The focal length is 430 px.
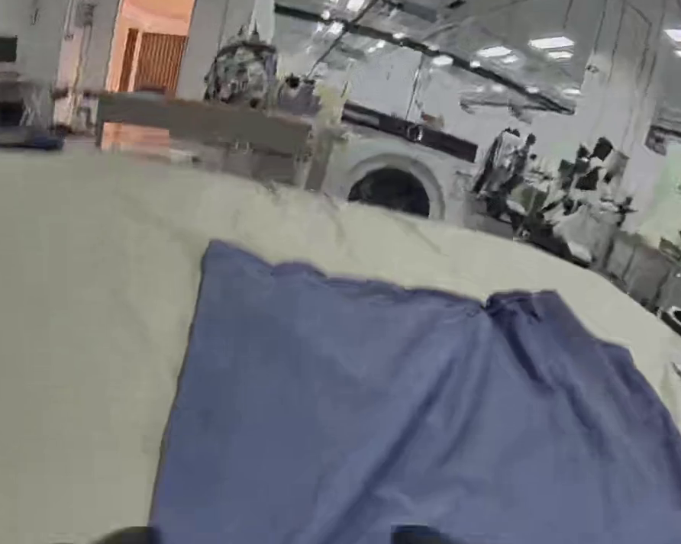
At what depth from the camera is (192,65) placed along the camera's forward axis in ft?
18.901

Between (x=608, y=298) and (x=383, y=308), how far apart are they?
2.930ft

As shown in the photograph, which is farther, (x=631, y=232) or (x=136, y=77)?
(x=136, y=77)

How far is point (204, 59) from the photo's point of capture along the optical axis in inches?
226.37

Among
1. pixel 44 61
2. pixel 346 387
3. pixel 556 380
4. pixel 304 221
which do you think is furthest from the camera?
pixel 44 61

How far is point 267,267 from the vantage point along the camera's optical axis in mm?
528

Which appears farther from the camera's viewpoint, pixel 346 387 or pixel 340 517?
pixel 346 387

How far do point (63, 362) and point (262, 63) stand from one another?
147.6 cm

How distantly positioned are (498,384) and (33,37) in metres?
6.724

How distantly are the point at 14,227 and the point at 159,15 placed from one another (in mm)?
6638

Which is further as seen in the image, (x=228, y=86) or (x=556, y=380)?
(x=228, y=86)

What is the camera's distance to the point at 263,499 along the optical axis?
22.1cm

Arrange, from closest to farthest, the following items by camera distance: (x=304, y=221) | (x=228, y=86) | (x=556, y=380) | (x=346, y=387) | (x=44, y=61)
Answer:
(x=346, y=387) → (x=556, y=380) → (x=304, y=221) → (x=228, y=86) → (x=44, y=61)

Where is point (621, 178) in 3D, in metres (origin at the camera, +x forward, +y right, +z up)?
(6.240, 4.618, 1.666)

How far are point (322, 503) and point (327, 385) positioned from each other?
0.403 ft

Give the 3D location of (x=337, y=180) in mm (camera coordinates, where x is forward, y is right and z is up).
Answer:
(1711, -5, 363)

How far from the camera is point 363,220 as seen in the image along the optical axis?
0.965 meters

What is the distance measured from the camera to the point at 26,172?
2.140ft

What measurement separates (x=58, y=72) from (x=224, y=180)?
566.7cm

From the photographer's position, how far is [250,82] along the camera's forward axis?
1.473 meters

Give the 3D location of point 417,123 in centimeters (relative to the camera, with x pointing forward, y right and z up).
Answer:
(167.1, 31.2, 58.8)

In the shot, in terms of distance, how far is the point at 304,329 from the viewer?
0.417 metres

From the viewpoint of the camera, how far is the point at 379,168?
5.633 feet
